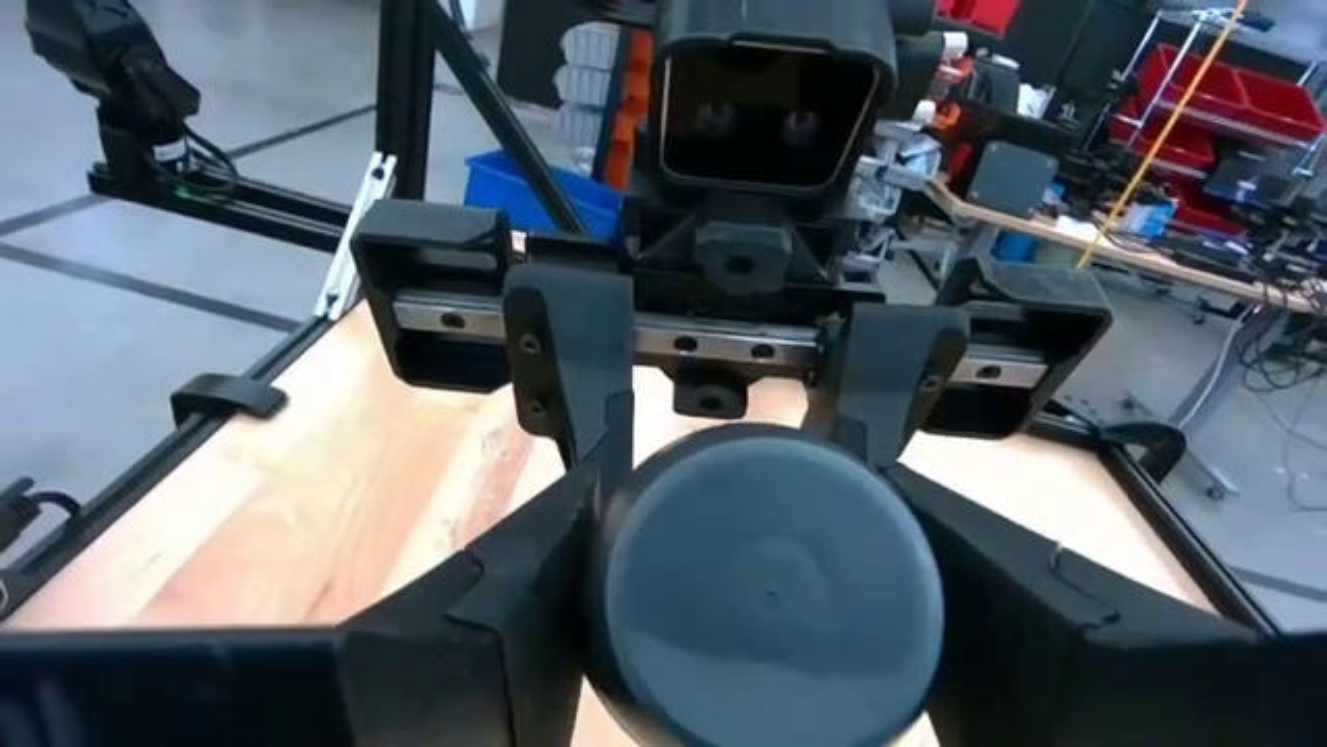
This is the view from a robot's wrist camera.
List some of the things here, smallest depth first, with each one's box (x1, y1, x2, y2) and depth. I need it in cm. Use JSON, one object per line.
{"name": "wooden desk", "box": [10, 305, 1211, 629], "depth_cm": 40.5}
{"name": "red plastic bin", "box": [1236, 71, 1327, 141], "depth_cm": 399.5}
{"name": "red plastic bin", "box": [1138, 46, 1248, 120], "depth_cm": 403.3}
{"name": "red plastic bin", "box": [1107, 100, 1217, 170], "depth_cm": 421.2}

